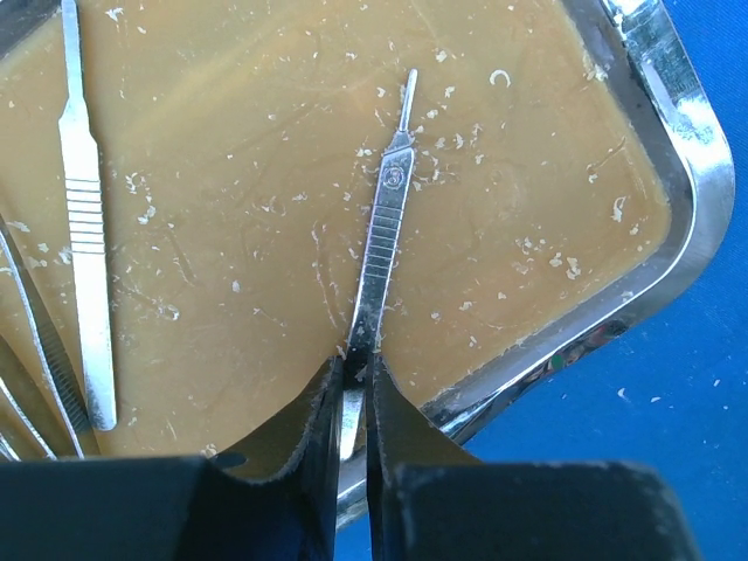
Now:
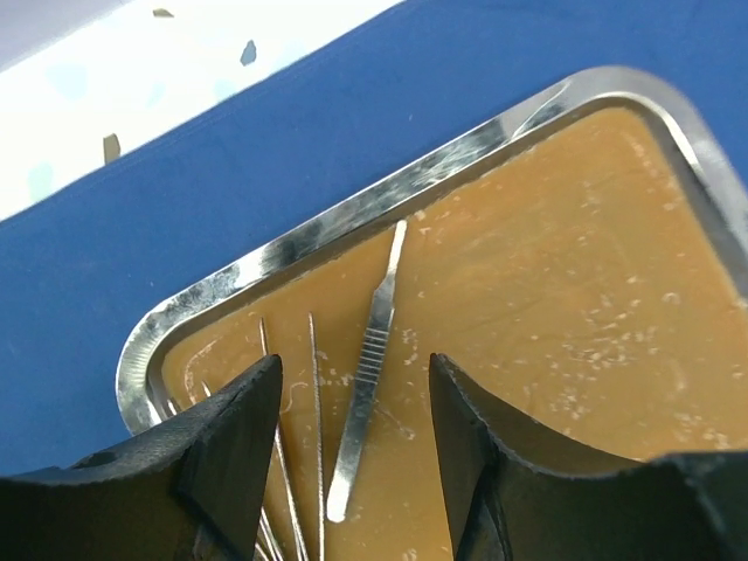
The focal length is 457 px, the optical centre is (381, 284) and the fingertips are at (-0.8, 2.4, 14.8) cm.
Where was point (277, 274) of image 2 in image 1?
out of view
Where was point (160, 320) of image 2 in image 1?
out of view
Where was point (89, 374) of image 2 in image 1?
out of view
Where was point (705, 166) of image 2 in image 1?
out of view
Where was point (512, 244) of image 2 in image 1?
[259, 22]
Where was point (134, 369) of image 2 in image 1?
out of view
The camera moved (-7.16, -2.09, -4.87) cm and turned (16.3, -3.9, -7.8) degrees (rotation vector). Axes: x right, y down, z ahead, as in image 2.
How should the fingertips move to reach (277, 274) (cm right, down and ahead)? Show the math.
Match in image 1: out of view, so can't triangulate
Depth ≈ 18.2 cm
Right of the camera = (x - centre x) · depth / focal length = (277 - 381) · 18.2 / 457 = -4.1 cm
Down from the camera = (y - centre y) · depth / focal length = (274 - 284) · 18.2 / 457 = -0.4 cm
From the fingertips = (right, down, depth) - fingertips = (-4.1, -0.4, 18.2) - (-0.8, 2.4, 14.8) = (-3.3, -2.8, 3.4) cm
Between the fingers? no
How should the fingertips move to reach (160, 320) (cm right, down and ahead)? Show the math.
Match in image 1: out of view, so can't triangulate
Depth ≈ 18.1 cm
Right of the camera = (x - centre x) · depth / focal length = (160 - 381) · 18.1 / 457 = -8.8 cm
Down from the camera = (y - centre y) · depth / focal length = (320 - 284) · 18.1 / 457 = 1.4 cm
From the fingertips = (right, down, depth) - fingertips = (-8.8, 1.4, 18.1) - (-0.8, 2.4, 14.8) = (-8.0, -1.0, 3.3) cm
Between the fingers? no
